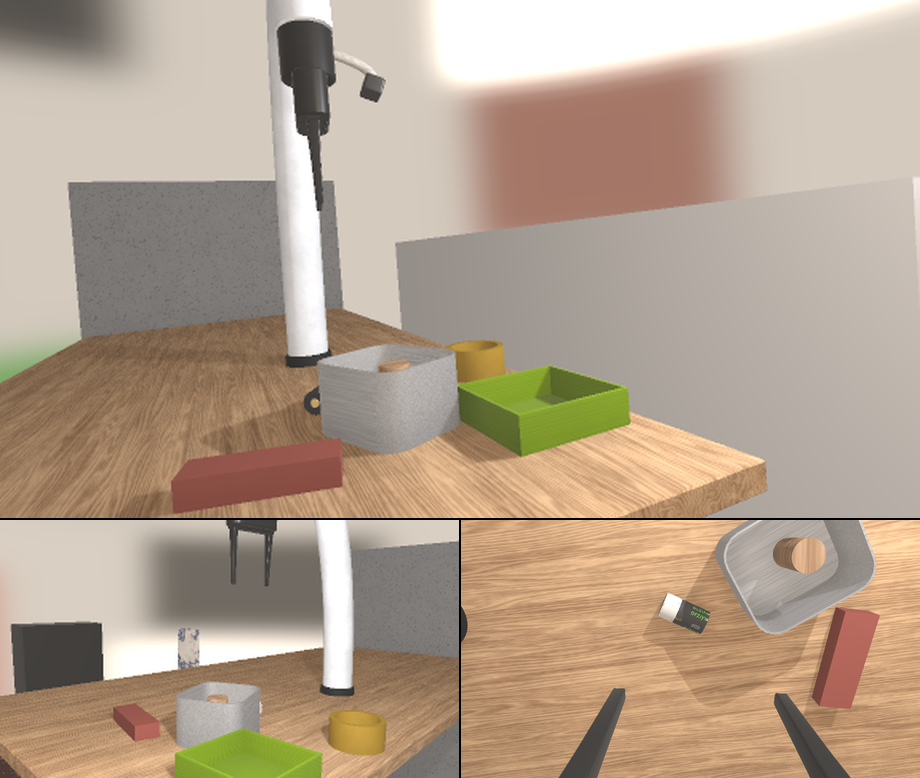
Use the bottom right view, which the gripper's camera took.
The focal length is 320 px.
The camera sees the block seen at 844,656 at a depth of 0.44m.
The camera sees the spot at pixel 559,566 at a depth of 0.41m.
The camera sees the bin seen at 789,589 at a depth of 0.43m.
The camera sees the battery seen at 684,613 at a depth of 0.41m.
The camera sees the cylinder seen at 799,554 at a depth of 0.34m.
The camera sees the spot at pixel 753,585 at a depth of 0.43m.
